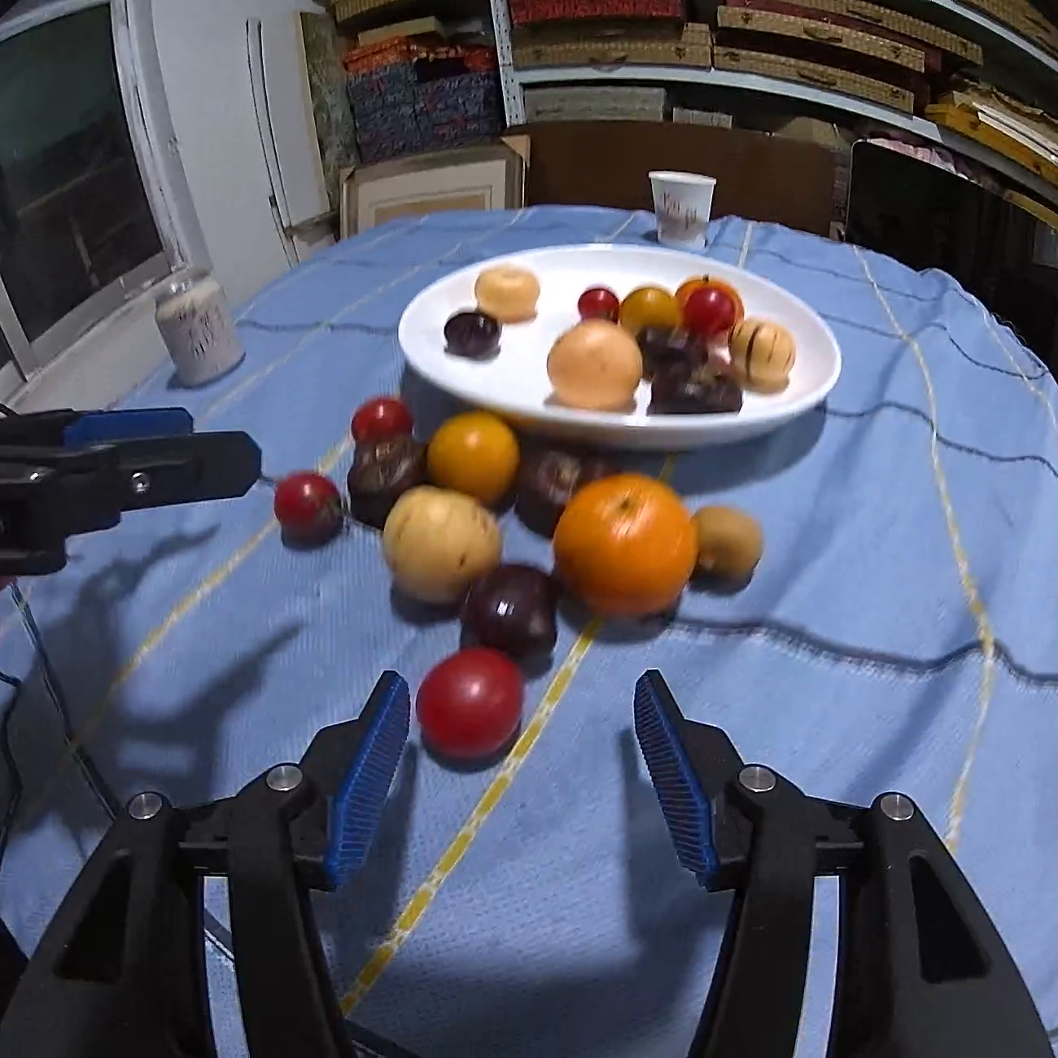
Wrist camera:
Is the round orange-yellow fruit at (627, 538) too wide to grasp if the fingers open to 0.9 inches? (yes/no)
Yes
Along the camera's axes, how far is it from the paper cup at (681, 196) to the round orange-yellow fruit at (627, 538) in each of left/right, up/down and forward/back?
Left 5.2 inches, down 14.4 inches, back 10.1 inches
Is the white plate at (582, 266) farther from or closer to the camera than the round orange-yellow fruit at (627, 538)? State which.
Farther
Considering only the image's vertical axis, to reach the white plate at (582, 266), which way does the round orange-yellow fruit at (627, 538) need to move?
Up
